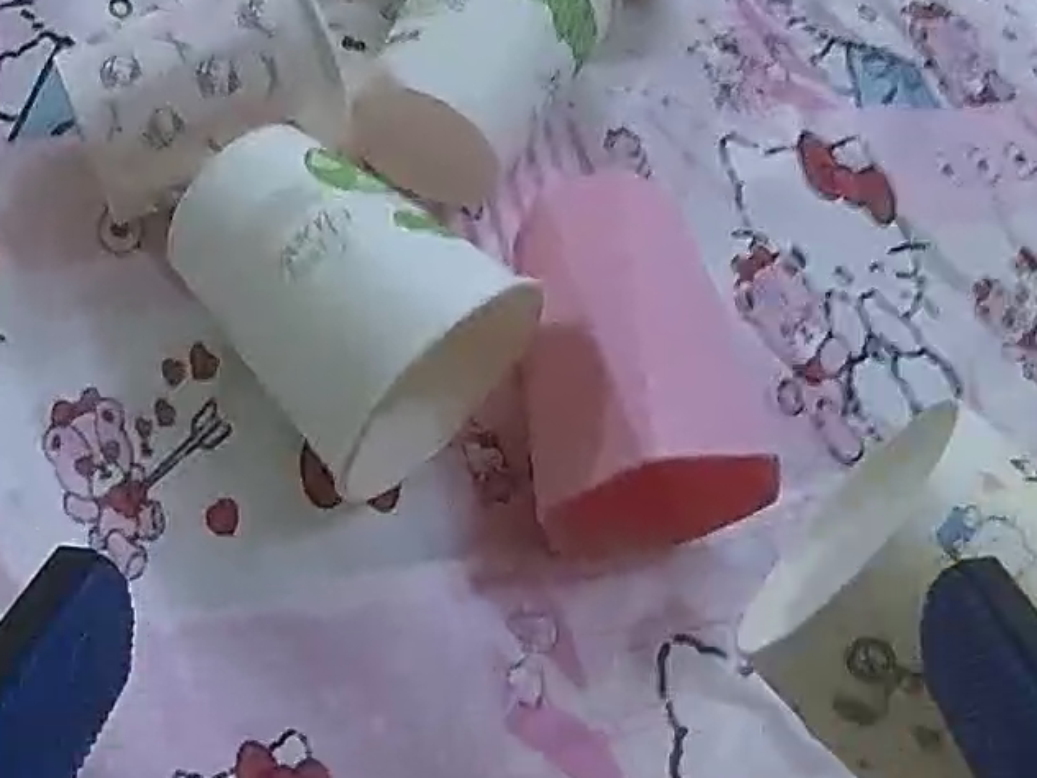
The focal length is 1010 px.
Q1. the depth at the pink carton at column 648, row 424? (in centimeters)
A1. Its depth is about 23.7 centimeters.

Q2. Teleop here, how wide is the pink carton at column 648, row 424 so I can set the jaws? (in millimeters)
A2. It measures about 58 millimeters.

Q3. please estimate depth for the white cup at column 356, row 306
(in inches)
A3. It's about 8.8 inches away.

